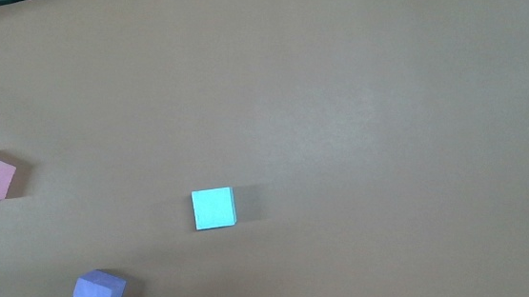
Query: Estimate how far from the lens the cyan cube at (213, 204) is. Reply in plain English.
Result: It's 57 centimetres away.
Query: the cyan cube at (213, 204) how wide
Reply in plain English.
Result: About 6 centimetres.
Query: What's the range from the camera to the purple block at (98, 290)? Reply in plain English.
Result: Estimated at 57 centimetres.
